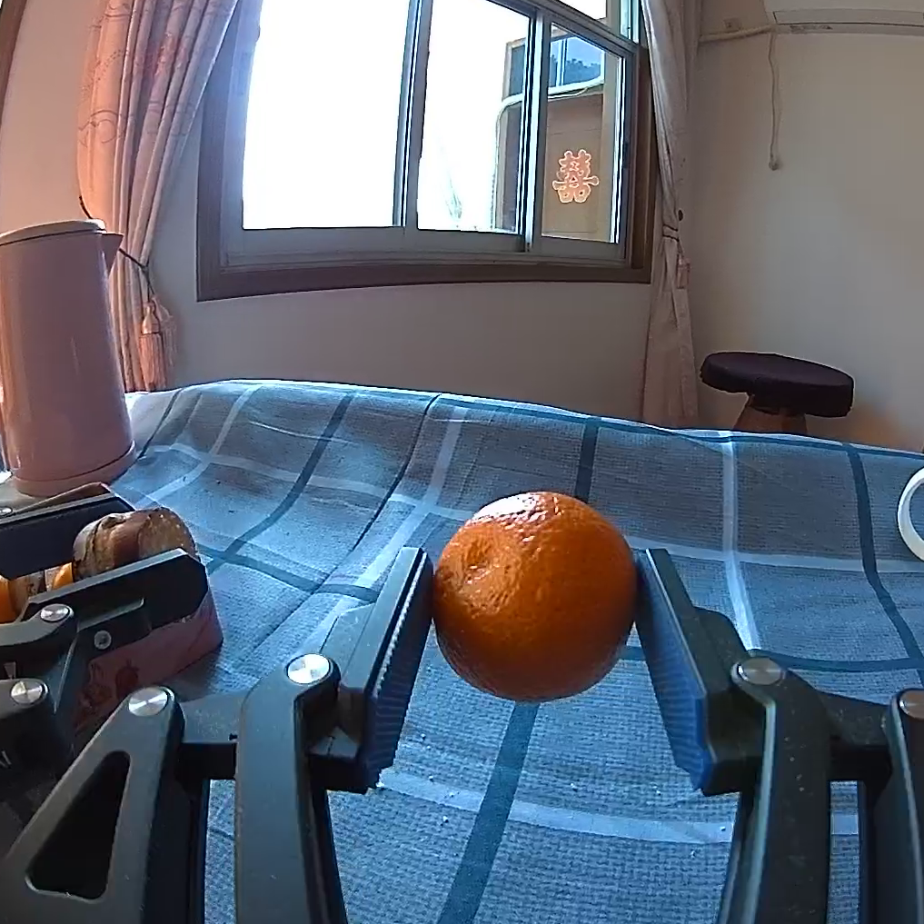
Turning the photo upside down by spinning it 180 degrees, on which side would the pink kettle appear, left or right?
right
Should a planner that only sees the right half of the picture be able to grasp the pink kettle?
no
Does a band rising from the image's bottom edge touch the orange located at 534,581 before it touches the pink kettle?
yes
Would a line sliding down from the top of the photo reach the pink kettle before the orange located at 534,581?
yes
